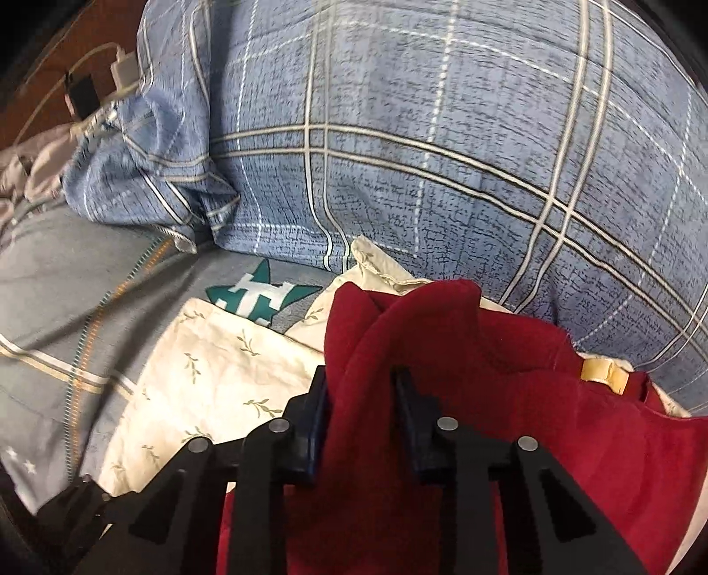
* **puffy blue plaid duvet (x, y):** (443, 155)
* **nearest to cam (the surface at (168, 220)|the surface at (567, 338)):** surface at (567, 338)
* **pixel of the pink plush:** no pink plush in view
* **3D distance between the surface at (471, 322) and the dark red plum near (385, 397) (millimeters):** not in view
